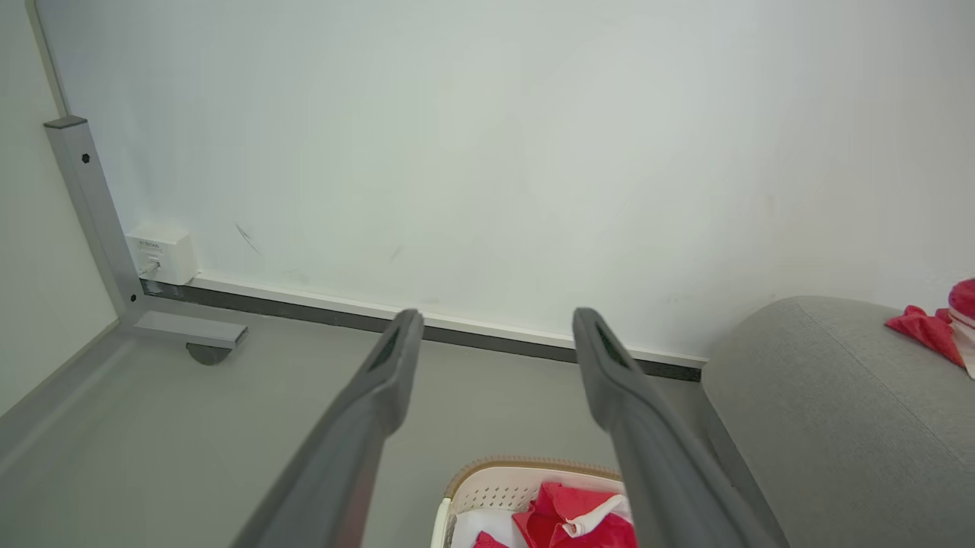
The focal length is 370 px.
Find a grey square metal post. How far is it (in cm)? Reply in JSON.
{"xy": [87, 197], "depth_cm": 46.1}
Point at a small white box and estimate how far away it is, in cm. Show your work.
Location: (162, 254)
Opposite edges: (161, 225), (161, 281)
Apparent size = 281 - 225 = 56 px
Real size ~ 10.2 cm
Depth = focal length * real size / apparent size = 370 * 10.2 / 56 = 67.4 cm
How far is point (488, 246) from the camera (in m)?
0.68
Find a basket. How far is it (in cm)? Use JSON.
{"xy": [493, 495], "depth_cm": 45.5}
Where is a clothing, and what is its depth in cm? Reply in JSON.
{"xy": [567, 526], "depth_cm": 41.1}
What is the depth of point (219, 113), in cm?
55.5
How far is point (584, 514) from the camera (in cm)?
43.1
